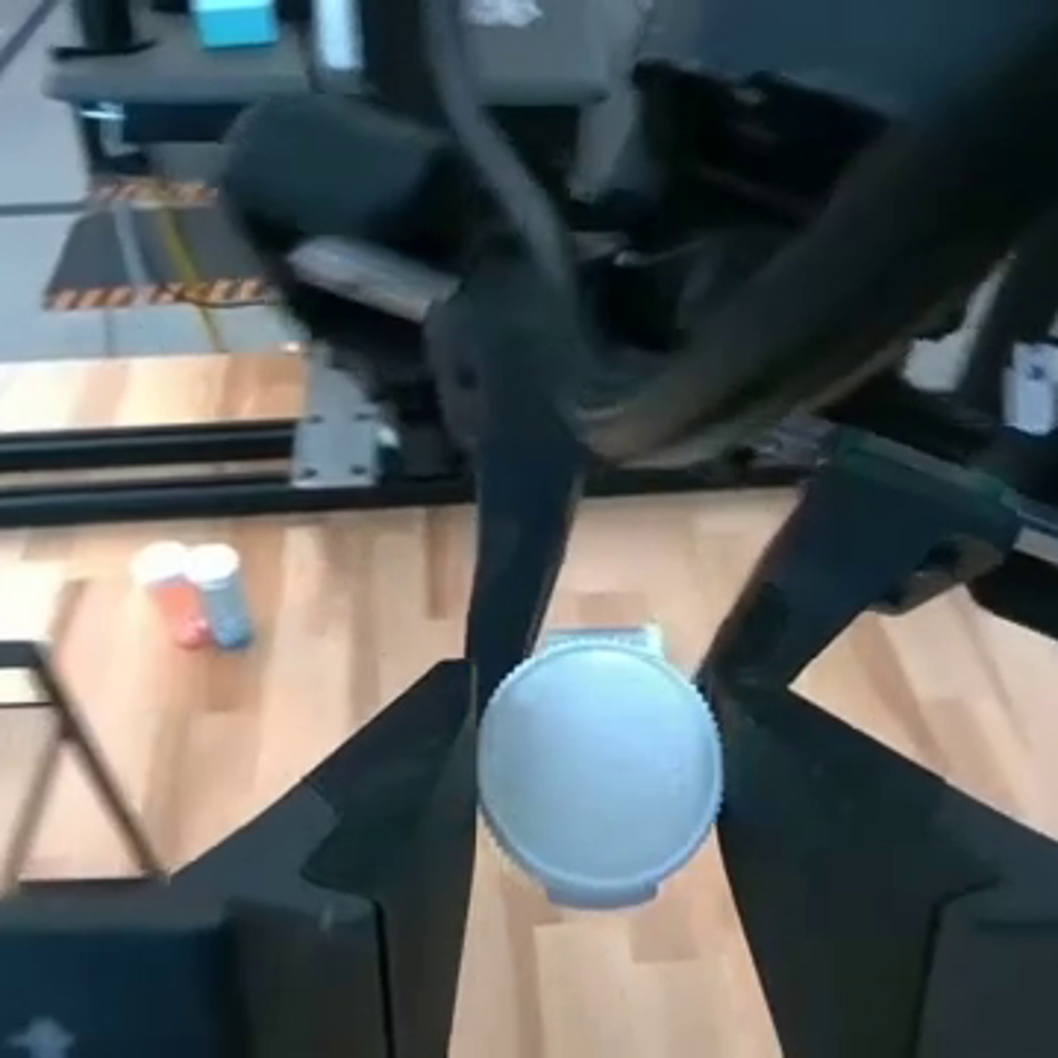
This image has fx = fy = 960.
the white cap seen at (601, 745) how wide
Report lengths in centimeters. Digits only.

2.5

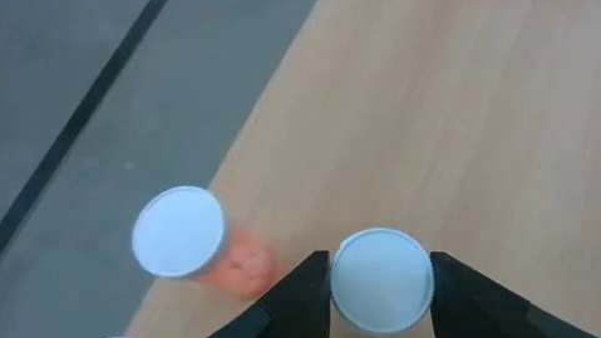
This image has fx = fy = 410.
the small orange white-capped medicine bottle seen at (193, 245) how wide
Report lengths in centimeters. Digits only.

2.3

